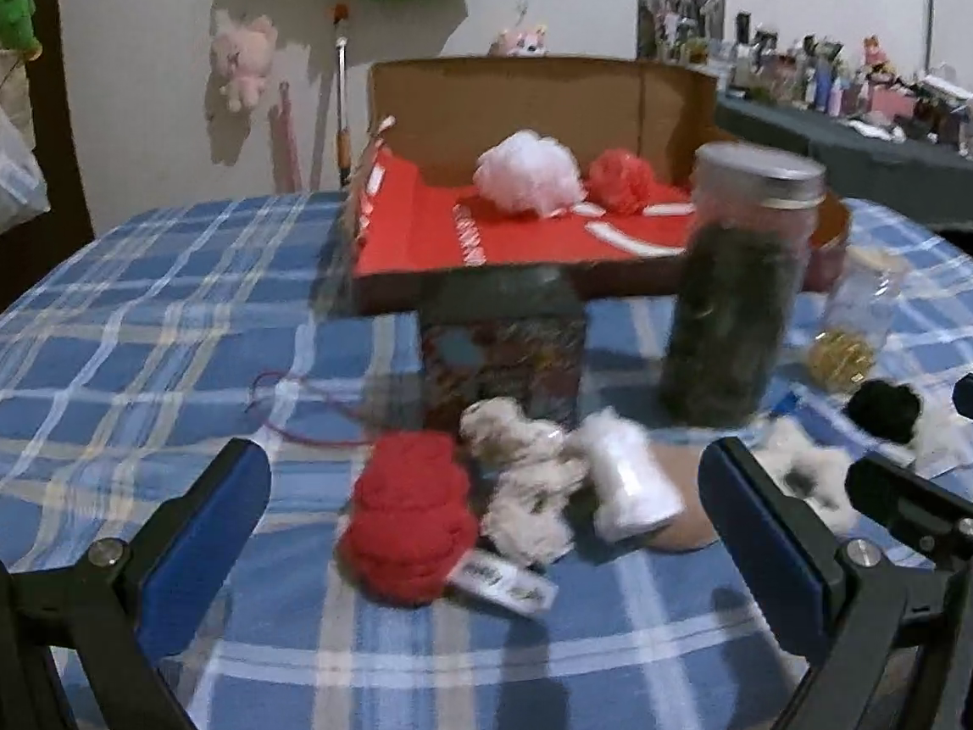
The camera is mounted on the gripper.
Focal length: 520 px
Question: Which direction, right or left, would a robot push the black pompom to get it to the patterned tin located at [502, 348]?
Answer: Left.

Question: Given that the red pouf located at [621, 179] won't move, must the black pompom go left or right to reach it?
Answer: Left.

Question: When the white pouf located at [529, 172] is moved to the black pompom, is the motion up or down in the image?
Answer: Down.

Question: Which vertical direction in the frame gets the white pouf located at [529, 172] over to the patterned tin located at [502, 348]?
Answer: Down.

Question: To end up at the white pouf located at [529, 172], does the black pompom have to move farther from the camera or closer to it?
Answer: Farther.

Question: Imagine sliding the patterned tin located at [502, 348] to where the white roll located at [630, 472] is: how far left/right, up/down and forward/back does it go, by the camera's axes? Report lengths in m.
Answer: 0.045 m right, then 0.042 m down, then 0.031 m back.

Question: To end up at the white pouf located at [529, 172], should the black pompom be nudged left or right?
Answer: Left.

